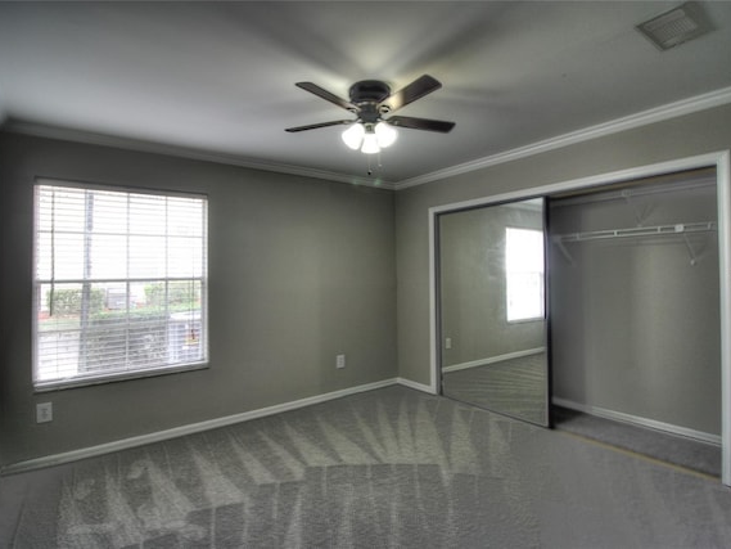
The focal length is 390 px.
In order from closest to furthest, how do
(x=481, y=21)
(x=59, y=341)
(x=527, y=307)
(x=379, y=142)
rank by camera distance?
(x=481, y=21)
(x=379, y=142)
(x=59, y=341)
(x=527, y=307)

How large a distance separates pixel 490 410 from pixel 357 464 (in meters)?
1.65

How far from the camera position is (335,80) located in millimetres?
2238

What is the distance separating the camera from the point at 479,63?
2.07 m

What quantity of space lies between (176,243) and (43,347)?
3.93 ft

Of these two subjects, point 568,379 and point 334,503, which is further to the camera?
point 568,379

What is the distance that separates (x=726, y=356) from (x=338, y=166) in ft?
11.1

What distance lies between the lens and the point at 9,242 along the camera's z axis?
2729 mm

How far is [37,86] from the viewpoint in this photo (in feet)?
7.44

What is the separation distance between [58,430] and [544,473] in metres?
3.46

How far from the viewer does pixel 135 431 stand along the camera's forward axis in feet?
10.4

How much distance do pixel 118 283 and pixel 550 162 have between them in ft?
12.1

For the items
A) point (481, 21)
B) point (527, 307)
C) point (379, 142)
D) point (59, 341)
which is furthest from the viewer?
point (527, 307)

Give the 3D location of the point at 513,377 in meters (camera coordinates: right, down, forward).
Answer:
(1.53, 1.07, 4.09)

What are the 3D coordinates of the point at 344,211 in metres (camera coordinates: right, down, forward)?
(-0.23, -0.71, 4.46)

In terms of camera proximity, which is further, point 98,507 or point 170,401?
point 170,401

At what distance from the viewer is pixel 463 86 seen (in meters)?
2.34

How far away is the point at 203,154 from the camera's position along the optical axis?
3.50m

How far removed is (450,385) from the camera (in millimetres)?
4401

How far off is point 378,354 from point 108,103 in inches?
137

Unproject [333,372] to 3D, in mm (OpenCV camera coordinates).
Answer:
(-350, 1068, 4321)

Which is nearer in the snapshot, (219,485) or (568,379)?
(219,485)

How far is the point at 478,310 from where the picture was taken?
4420 mm
